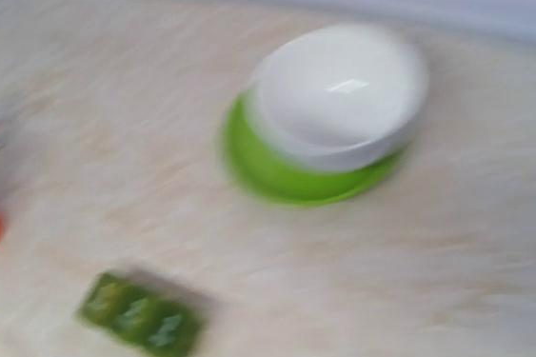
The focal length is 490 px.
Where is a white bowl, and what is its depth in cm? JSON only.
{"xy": [338, 94], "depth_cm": 37.7}
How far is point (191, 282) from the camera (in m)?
0.353
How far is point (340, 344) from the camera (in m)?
0.307
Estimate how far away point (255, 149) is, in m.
0.398
